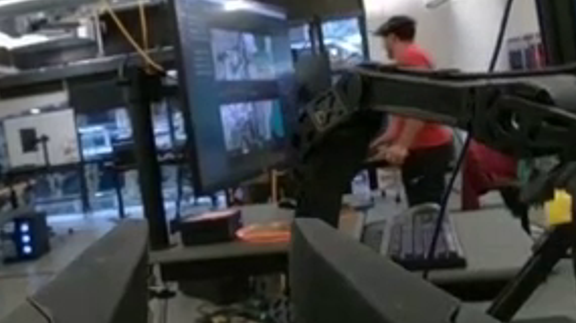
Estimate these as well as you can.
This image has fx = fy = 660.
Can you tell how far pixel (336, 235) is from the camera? I'd estimate 99 mm.
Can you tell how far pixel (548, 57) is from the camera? I'd estimate 796 mm.
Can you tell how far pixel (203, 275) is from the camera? I'd estimate 1309 mm.
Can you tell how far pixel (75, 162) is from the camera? I'd estimate 5455 mm.
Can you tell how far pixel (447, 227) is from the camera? I'd estimate 1516 mm.
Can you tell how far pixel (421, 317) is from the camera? I'd estimate 74 mm.
